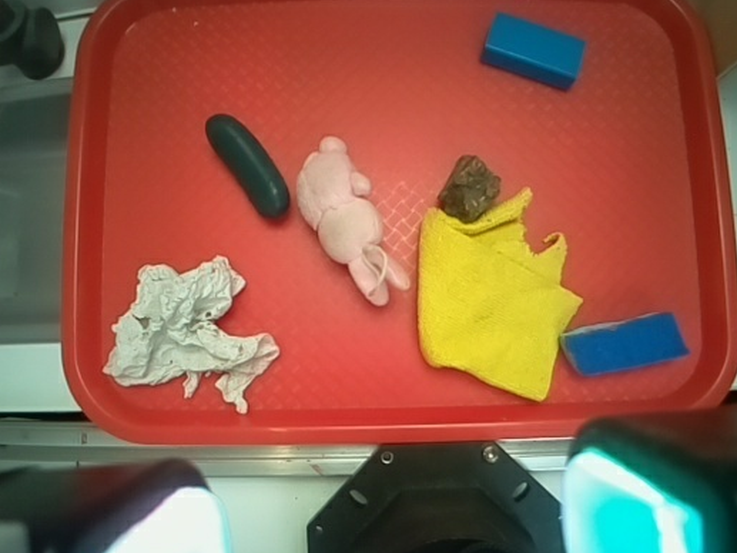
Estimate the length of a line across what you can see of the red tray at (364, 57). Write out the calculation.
Real size ~ 42.8 cm
Edge pixels: (67, 208), (730, 208)
Apparent size = 730 - 67 = 663 px
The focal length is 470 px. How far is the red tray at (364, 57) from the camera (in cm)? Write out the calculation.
Distance from the camera = focal length * real size / apparent size = 470 * 42.8 / 663 = 30.3 cm
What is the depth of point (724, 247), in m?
0.298
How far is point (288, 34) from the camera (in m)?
0.310
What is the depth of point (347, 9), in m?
0.312
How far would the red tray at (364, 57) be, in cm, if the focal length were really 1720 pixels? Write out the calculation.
Distance from the camera = focal length * real size / apparent size = 1720 * 42.8 / 663 = 111.0 cm
